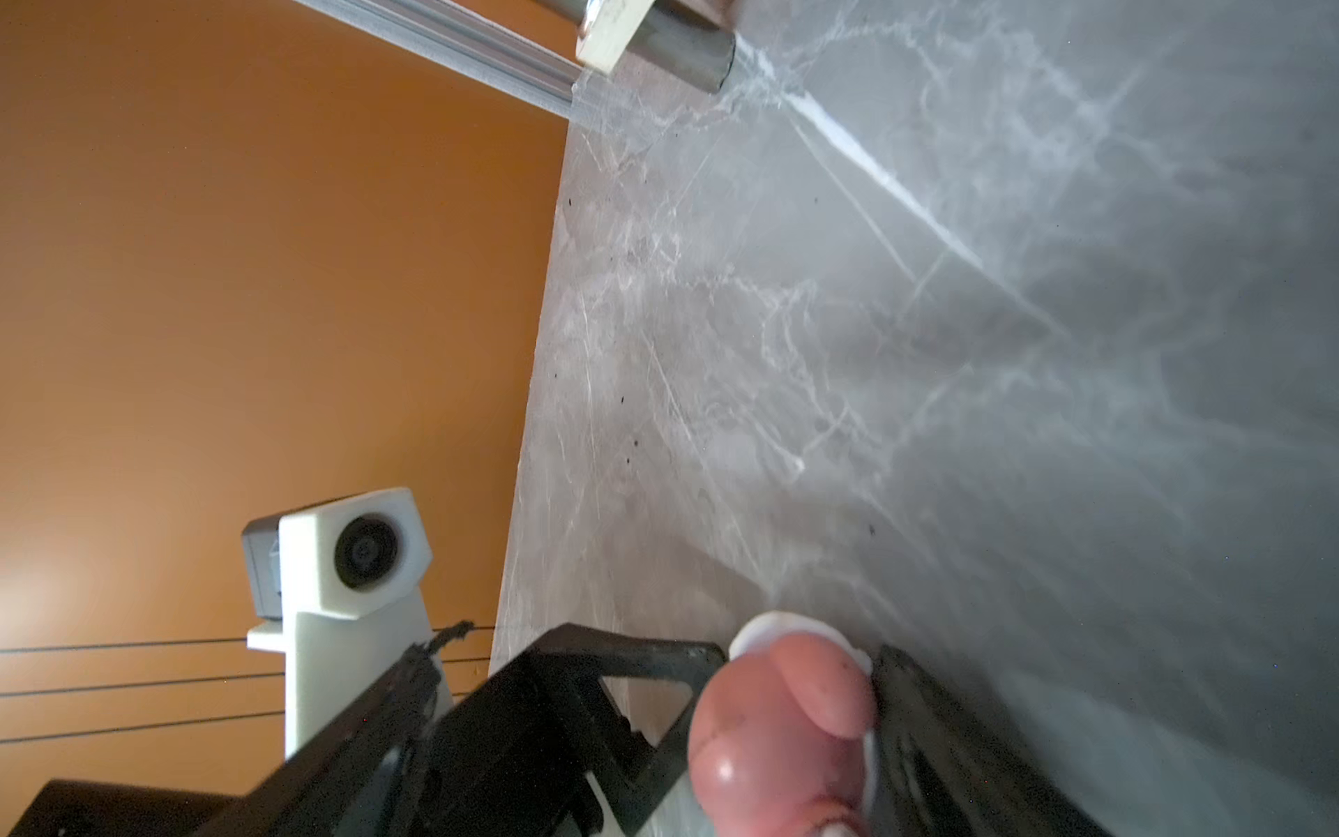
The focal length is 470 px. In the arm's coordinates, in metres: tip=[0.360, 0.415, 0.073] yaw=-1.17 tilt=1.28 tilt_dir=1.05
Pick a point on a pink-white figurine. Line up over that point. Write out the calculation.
Pink-white figurine: at (783, 724)
Going straight down, the gripper lands at: (773, 665)
Offset right in the picture ≈ 0.010 m
Offset up in the picture ≈ -0.009 m
Picture right, in the arm's axes = (cos(yaw), sin(yaw)) = (cos(-1.17), sin(-1.17)) = (0.390, -0.921)
Picture up, in the arm's axes = (-sin(yaw), cos(yaw)) = (0.921, 0.390)
Move = offset right × picture right + offset up × picture up = 0.010 × (0.390, -0.921) + (-0.009) × (0.921, 0.390) = (-0.004, -0.013) m
New position = tip + move = (0.360, 0.415) + (-0.004, -0.013) = (0.356, 0.402) m
Distance to move = √((-0.004)² + (-0.013)²) = 0.014 m
Lined up before moving (within 0.02 m)? 0.014 < 0.02, so yes
